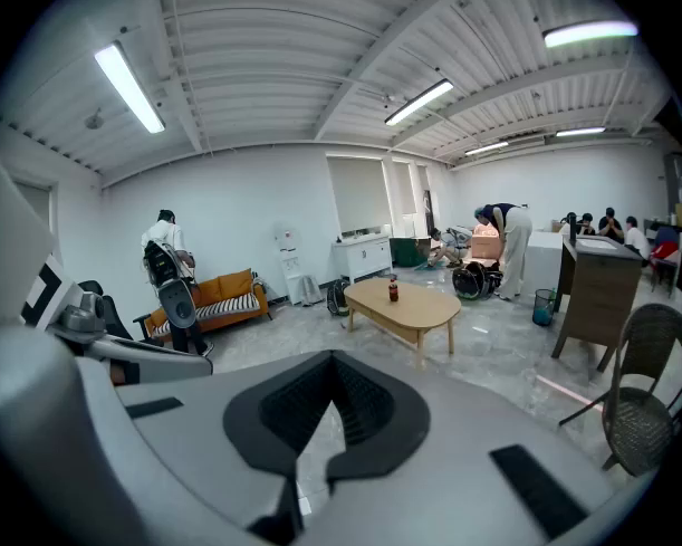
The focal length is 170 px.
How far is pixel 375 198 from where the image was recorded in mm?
3734

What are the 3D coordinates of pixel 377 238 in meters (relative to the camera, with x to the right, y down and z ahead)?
(0.680, -0.637, 3.046)

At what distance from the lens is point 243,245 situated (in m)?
2.455

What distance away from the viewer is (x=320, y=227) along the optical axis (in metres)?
3.031

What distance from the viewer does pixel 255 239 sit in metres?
2.522

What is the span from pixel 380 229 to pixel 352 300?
294.2 centimetres

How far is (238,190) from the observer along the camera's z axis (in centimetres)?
229.1

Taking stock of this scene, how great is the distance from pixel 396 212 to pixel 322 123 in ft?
8.519

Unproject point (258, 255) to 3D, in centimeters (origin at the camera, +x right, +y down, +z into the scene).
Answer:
(-135.1, -29.2, 258.3)

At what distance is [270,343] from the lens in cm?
169.4

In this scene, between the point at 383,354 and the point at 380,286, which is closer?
the point at 383,354

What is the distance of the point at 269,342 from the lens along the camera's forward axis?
1709mm

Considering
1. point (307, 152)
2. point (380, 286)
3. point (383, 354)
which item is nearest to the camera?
point (383, 354)

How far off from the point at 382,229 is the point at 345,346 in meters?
3.184

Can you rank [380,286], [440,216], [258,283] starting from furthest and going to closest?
[440,216], [258,283], [380,286]

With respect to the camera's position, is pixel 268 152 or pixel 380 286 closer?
pixel 380 286

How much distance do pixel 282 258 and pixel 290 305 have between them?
777 millimetres

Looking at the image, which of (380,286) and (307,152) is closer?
(380,286)

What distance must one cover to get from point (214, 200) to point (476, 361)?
11.977 ft

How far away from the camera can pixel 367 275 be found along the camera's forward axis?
329.6cm

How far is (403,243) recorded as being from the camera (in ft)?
11.053

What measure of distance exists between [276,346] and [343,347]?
72.1 cm

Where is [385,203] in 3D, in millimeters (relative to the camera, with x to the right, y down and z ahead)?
(1096, -1686, 3891)
